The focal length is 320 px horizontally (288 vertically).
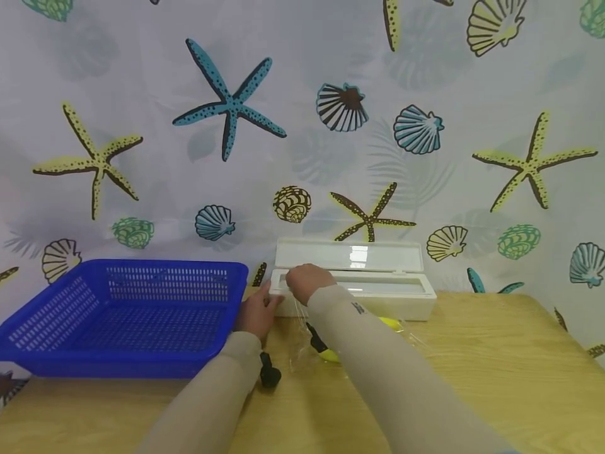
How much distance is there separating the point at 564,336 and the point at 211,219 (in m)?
0.770

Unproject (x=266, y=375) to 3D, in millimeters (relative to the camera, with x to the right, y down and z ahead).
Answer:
(-57, 263, 511)

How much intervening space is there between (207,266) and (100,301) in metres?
0.225

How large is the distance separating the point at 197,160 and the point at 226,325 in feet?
1.132

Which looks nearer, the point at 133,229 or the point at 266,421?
the point at 266,421

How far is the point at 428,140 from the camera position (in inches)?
23.19

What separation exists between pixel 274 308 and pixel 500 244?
52.2cm

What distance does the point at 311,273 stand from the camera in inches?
22.11

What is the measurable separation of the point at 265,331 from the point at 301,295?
115 millimetres

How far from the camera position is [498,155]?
1.939ft

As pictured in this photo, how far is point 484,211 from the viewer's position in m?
0.656

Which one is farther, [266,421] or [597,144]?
[597,144]

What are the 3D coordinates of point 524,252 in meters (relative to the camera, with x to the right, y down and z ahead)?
(0.498, 0.064, 0.682)

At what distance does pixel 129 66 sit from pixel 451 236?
28.47 inches

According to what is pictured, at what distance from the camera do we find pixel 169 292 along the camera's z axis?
2.308 ft

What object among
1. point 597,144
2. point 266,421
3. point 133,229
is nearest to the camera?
point 266,421

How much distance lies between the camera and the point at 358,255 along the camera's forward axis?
206.6 cm

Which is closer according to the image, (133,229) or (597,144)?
(597,144)

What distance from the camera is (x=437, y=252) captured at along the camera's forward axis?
734 millimetres

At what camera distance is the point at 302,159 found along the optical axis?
24.58 inches

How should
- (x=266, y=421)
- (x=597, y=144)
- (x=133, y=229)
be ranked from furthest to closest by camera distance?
(x=133, y=229), (x=597, y=144), (x=266, y=421)

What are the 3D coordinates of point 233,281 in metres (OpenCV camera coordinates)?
(-0.134, 0.119, 0.634)

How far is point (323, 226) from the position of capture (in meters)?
0.717
